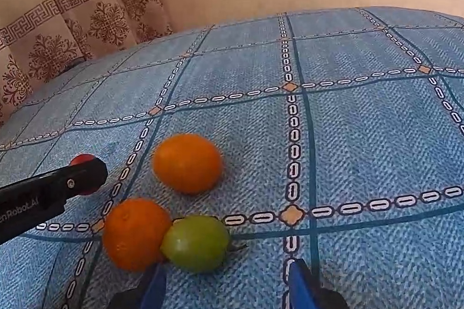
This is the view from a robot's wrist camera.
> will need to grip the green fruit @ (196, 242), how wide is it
about 30 mm
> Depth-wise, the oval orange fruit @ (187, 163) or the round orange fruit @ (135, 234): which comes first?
the round orange fruit
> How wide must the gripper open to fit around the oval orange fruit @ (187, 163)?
about 44 mm
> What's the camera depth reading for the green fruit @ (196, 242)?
about 129 mm
